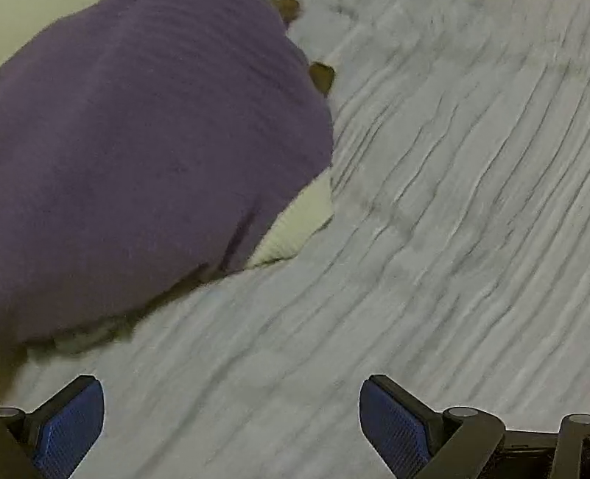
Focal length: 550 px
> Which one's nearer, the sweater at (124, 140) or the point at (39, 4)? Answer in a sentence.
The sweater at (124, 140) is closest.
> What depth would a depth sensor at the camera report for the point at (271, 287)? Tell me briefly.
Close to 42cm.
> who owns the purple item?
Can't tell from the photo.
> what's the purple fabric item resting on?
It's lying on a pale, wrinkled cloth with ridged lines.
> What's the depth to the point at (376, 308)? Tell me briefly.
About 39cm from the camera.
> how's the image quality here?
The image is soft and a bit blurry, with little fine detail.
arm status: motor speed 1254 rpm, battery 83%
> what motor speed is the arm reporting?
The motor speed is reported as 1254 rpm.
